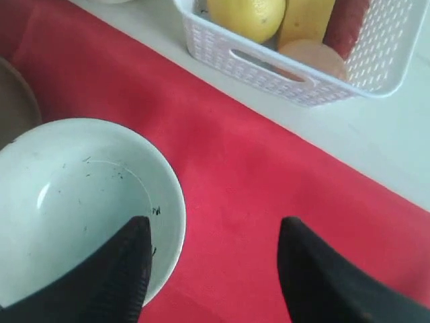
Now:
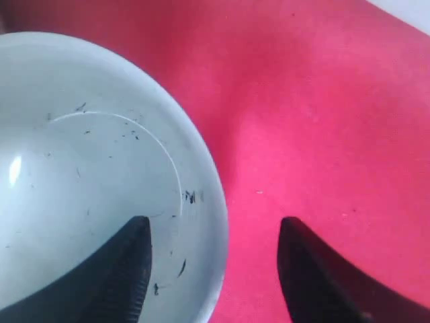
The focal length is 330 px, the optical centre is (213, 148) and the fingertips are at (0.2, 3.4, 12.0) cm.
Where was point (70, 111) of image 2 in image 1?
[78, 162]
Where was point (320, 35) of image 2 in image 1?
[225, 120]
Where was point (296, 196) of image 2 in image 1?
[217, 209]
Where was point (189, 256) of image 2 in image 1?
[157, 246]
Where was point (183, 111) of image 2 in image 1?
[162, 155]
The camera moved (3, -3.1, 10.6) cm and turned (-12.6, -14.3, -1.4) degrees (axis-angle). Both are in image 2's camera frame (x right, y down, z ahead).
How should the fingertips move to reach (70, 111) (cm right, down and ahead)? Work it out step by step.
In image 1: (78, 162)
Lens distortion: small
With the camera's turn undone = (78, 162) rotated by (12.6, 14.3, 1.4) degrees = (166, 88)
Parallax in x = 166 − 70 = 96 px
Pixels from centre = 166 − 213 = -47 px
Depth = (focal length × move right − pixels from centre × move ahead) ÷ parallax = (330 × 3 − (-47) × 10.6) ÷ 96 = (990 − (-498.2)) ÷ 96 = 1488.2 ÷ 96 = 15.5 cm
Right of the camera = (x − centre x) × depth ÷ focal length = (70 − 213) × 15.5 ÷ 330 = -6.7 cm
Down from the camera = (y − centre y) × depth ÷ focal length = (111 − 148) × 15.5 ÷ 330 = -1.7 cm
From the fingertips = (right, down, depth) − fingertips = (-6.7, -1.7, 15.5) − (0.2, 3.4, 12.0) = (-6.9, -5.1, 3.5) cm
If I closed now, would that point be between the fingertips? no
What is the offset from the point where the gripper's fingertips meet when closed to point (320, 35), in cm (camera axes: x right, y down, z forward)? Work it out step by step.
In image 1: (225, 120)
Lens distortion: small
With the camera's turn undone = (225, 120) rotated by (12.6, 14.3, 1.4) degrees = (315, 42)
Parallax in y = 42 − 35 = 7 px, too small to triangulate
Depth ≈ 13.6 cm
Right of the camera = (x − centre x) × depth ÷ focal length = (320 − 213) × 13.6 ÷ 330 = 4.4 cm
Down from the camera = (y − centre y) × depth ÷ focal length = (35 − 148) × 13.6 ÷ 330 = -4.7 cm
From the fingertips = (right, down, depth) − fingertips = (4.4, -4.7, 13.6) − (0.2, 3.4, 12.0) = (4.2, -8.1, 1.6) cm
If I closed now, would that point be between the fingertips? no
